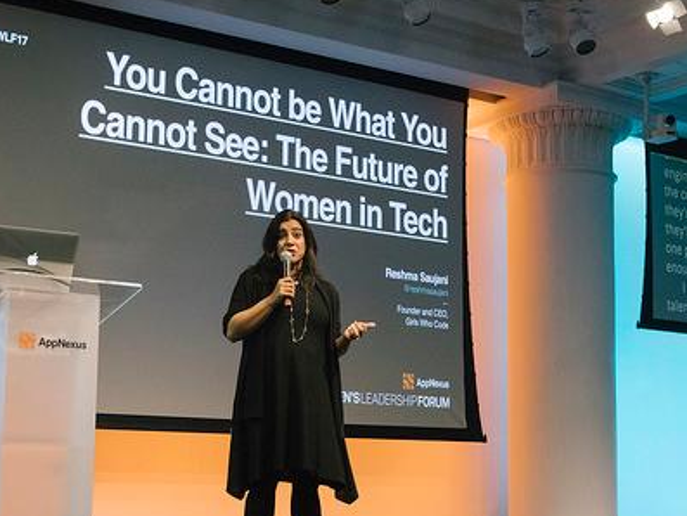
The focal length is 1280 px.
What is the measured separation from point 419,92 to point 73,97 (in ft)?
7.16

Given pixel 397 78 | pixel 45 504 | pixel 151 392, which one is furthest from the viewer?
pixel 397 78

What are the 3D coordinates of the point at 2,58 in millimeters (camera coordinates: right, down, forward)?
(-1631, -957, 6128)

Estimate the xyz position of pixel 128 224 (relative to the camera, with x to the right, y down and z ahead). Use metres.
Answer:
(-1.07, -0.17, 6.38)

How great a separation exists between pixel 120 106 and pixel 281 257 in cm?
251

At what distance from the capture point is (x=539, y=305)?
24.9ft

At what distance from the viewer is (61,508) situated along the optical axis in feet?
12.3

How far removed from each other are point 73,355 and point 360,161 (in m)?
3.64

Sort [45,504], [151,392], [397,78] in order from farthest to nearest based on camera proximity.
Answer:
[397,78] > [151,392] > [45,504]

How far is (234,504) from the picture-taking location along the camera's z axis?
6.91 metres

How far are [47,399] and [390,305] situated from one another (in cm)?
366

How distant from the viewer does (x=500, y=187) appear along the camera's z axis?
832 centimetres

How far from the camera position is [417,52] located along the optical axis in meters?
7.21

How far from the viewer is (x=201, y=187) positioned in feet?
21.8

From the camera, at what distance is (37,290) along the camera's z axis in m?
3.76

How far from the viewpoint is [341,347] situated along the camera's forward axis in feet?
14.4

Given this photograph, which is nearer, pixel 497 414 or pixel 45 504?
pixel 45 504

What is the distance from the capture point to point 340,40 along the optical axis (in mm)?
6919

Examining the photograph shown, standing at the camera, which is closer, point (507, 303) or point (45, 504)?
point (45, 504)

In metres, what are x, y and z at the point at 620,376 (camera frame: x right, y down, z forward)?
(1.85, 0.79, 8.62)

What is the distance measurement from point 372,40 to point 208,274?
5.21ft

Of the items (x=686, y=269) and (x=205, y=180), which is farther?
(x=686, y=269)

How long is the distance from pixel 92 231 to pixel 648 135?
3403mm
